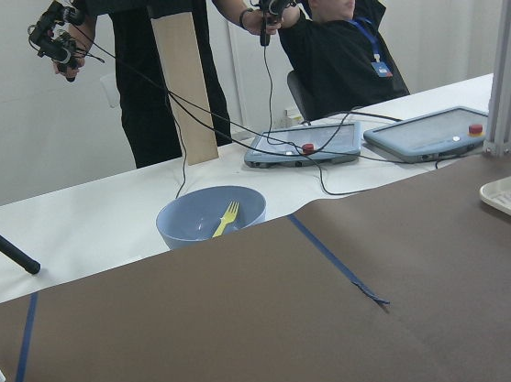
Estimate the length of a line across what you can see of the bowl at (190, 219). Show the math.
True span ≈ 19.4 cm
Opposite edges: (157, 228), (262, 196)
Span in the image = √((262 - 157)² + (228 - 196)²) = 110 px
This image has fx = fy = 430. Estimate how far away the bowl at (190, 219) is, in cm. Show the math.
Distance from the camera = focal length × true span / span in the image = 430 × 19.4 / 110 = 75.8 cm
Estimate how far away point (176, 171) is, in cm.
119.4
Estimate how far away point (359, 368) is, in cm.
40.0
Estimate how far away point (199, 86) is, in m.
1.134
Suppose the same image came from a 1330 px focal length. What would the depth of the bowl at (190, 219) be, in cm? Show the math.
Distance from the camera = focal length × true span / span in the image = 1330 × 19.4 / 110 = 234.6 cm
